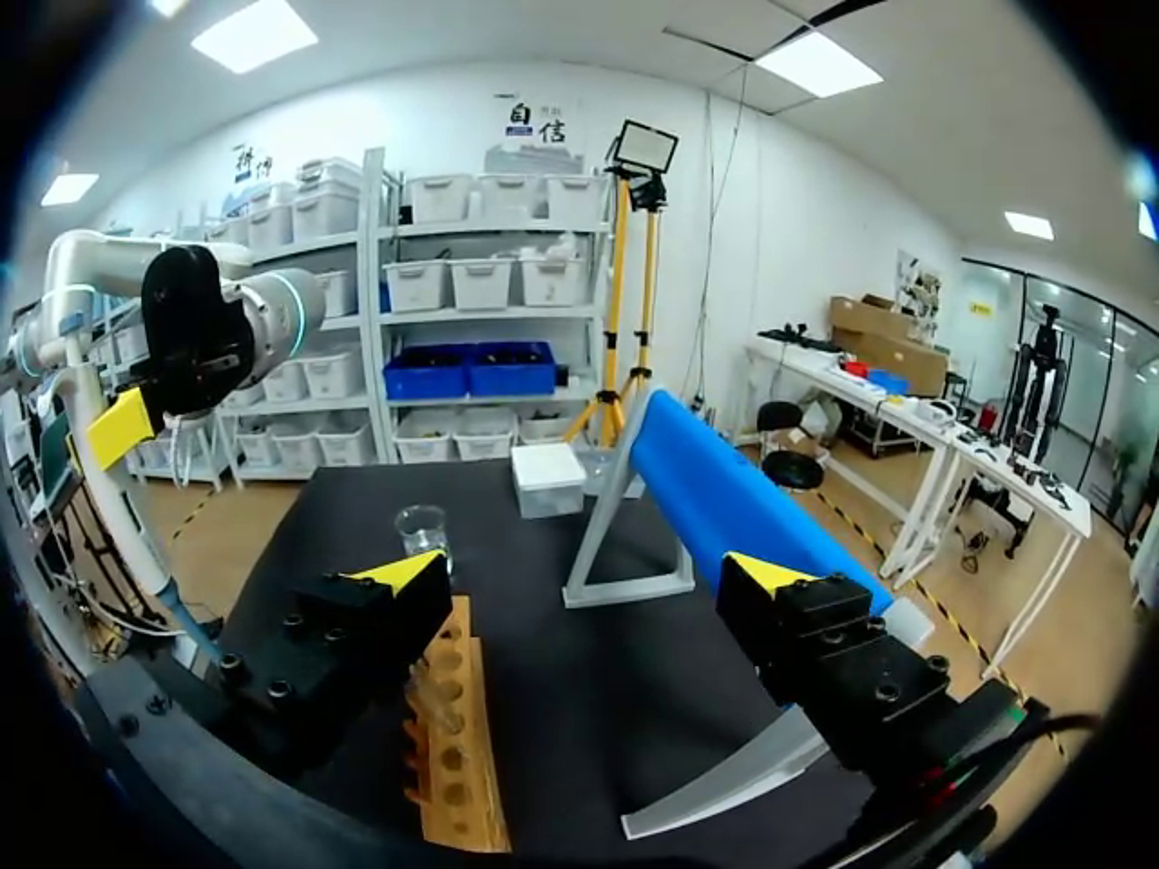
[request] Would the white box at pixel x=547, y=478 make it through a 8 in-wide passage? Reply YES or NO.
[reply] YES
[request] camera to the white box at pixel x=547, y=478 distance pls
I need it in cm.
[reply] Somewhere near 57.8 cm.
